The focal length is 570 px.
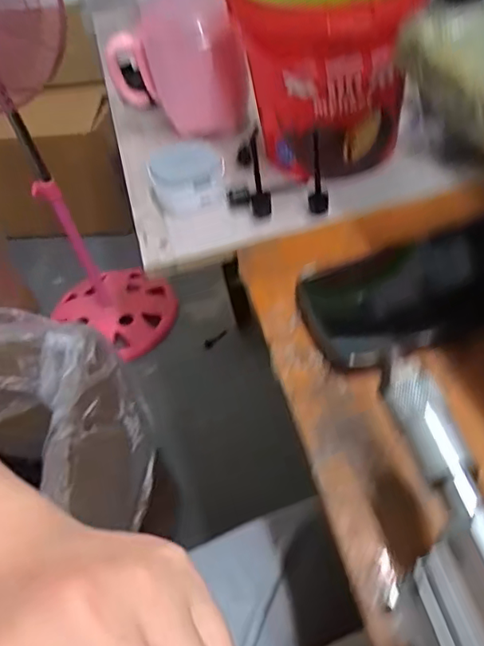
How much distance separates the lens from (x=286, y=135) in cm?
41.3

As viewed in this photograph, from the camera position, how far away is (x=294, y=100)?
39.2 cm

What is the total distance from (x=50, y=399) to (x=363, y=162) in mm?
525

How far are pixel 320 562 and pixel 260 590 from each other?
4.8 cm

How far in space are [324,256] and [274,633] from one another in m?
0.262

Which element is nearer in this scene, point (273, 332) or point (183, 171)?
point (273, 332)

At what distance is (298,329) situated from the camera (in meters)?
0.342

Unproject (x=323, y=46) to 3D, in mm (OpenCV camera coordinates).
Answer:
(50, -168, 355)

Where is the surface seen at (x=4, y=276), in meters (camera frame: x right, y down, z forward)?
(-0.443, -0.084, 1.118)

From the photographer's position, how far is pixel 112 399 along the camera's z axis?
695 mm

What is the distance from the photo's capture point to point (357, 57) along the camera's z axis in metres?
0.373

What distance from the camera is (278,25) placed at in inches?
14.67

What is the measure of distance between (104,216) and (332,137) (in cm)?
138.2

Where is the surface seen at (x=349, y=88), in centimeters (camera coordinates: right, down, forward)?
(7.3, -15.7, 38.9)

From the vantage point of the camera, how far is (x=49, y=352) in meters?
0.730

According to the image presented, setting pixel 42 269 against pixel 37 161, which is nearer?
pixel 37 161

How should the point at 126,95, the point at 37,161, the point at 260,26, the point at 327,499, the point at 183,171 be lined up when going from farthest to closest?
the point at 37,161 > the point at 126,95 > the point at 183,171 > the point at 260,26 > the point at 327,499

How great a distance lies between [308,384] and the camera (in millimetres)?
317

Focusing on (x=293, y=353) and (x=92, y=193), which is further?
(x=92, y=193)

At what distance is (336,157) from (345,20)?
0.310 ft

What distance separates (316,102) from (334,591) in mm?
341

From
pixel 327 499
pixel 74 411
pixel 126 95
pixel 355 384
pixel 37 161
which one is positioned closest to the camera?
pixel 327 499

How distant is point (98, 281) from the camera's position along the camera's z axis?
4.690 ft
